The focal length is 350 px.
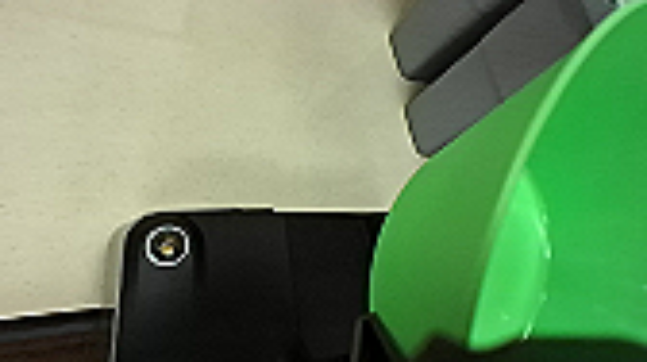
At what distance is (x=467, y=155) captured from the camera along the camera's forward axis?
0.126 meters

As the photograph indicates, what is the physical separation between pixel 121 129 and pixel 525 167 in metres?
0.821

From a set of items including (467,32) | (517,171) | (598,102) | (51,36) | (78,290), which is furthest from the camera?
(467,32)

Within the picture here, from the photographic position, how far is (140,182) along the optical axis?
2.473 ft

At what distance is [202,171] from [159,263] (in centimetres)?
39.1

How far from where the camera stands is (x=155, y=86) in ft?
2.781

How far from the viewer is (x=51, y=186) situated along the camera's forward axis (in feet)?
2.234

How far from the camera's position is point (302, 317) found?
1.821 ft

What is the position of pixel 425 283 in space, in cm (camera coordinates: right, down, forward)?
(3.5, 3.5, 11.8)

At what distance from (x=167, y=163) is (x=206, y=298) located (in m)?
0.424

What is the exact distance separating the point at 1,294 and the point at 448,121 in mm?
1131

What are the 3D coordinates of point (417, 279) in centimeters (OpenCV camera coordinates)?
(3.3, 3.5, 12.2)

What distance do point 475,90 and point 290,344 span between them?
82.1 cm

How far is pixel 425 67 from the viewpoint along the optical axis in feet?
4.050

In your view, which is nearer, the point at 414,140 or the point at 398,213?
the point at 398,213

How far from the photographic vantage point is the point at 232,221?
53.3cm

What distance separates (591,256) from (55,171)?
0.846m

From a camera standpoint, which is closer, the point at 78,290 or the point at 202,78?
the point at 78,290

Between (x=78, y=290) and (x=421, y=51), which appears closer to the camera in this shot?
(x=78, y=290)

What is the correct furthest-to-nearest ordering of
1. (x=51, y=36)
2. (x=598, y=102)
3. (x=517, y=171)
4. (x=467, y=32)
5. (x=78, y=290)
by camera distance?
(x=467, y=32)
(x=51, y=36)
(x=78, y=290)
(x=598, y=102)
(x=517, y=171)

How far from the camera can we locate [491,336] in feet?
0.583

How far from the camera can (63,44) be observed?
78.6cm

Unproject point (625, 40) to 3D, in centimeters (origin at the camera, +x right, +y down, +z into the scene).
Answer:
(11.1, -5.2, 12.7)
